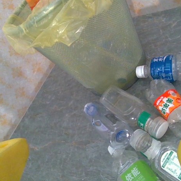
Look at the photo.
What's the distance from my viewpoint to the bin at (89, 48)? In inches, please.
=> about 11.4 inches
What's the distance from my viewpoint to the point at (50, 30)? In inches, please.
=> about 9.2 inches
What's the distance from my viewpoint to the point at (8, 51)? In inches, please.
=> about 26.2 inches
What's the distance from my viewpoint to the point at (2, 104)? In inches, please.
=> about 26.6 inches
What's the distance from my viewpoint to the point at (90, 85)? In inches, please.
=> about 16.1 inches
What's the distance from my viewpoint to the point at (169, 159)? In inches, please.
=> about 8.8 inches
